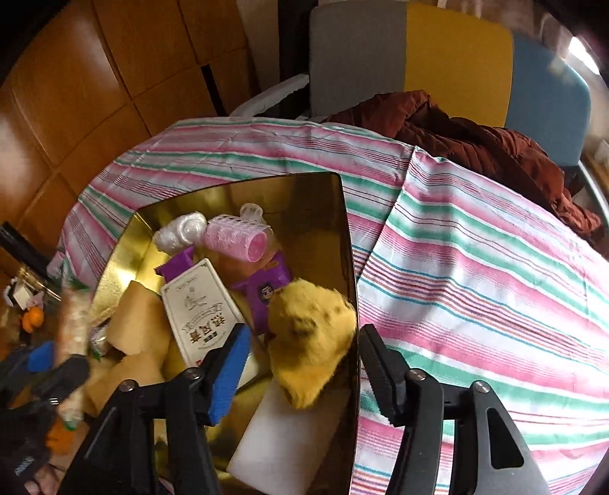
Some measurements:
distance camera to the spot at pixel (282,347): 12.9 cm.
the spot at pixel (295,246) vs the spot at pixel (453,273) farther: The spot at pixel (295,246).
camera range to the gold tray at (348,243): 17.4 cm.
